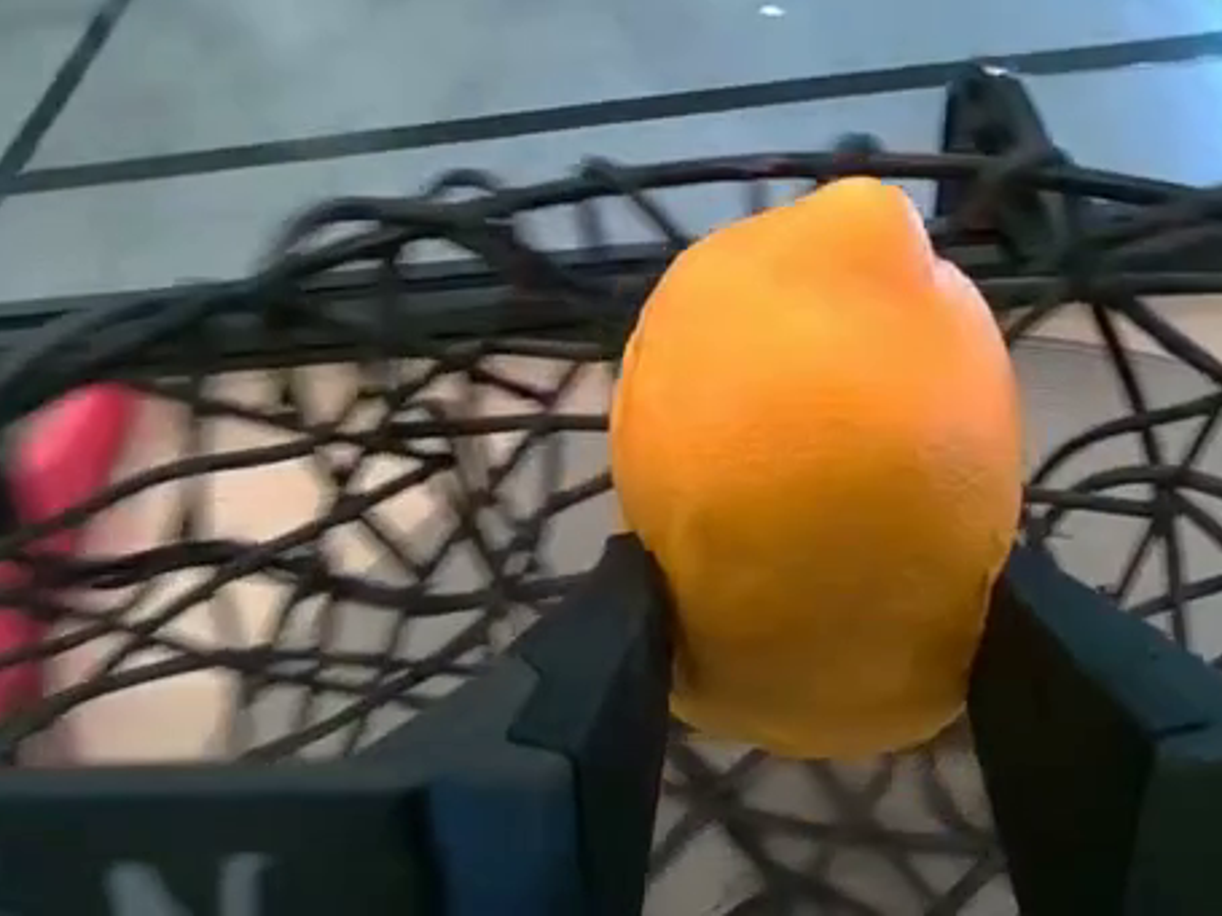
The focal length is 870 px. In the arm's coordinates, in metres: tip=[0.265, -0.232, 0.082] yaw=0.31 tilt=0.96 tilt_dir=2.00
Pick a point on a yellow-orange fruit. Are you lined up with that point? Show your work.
Yellow-orange fruit: at (815, 460)
Spot straight below the gripper: (811, 581)
Gap right in the picture ≈ 0.003 m
Gap up in the picture ≈ -0.002 m
Picture right, in the arm's axes = (cos(yaw), sin(yaw)) = (cos(0.31), sin(0.31)) = (0.952, 0.305)
Picture up, in the arm's axes = (-sin(yaw), cos(yaw)) = (-0.305, 0.952)
Move = gap right · picture right + gap up · picture up = 0.003 · (0.952, 0.305) + (-0.002) · (-0.305, 0.952) = (0.003, -0.001) m
Goal = tip + move = (0.265, -0.232) + (0.003, -0.001) = (0.268, -0.233) m
Length of the move = √(0.003² + (-0.001)²) = 0.003 m
Lined up (within 0.02 m)? 0.003 < 0.02, so yes
